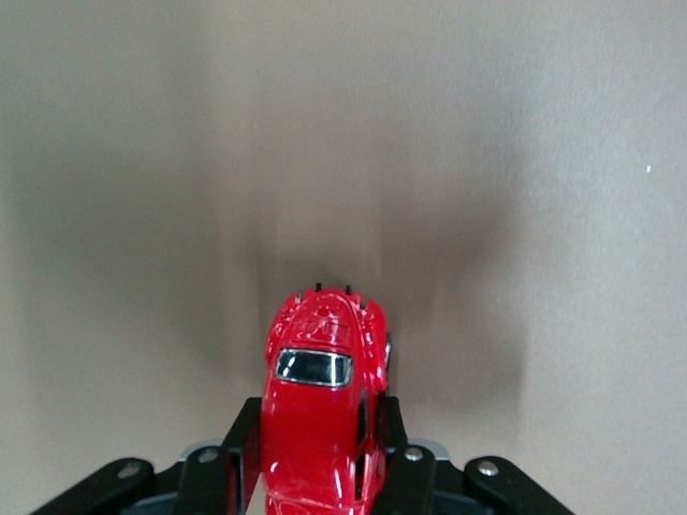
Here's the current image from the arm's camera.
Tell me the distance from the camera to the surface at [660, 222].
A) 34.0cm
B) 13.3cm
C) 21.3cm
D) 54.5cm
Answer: B
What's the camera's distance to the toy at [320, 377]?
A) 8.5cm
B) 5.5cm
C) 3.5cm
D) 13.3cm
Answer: D
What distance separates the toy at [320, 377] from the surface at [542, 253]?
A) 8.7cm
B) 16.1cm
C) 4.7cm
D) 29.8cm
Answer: A
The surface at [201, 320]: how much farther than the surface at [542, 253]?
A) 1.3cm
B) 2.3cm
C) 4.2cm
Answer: C
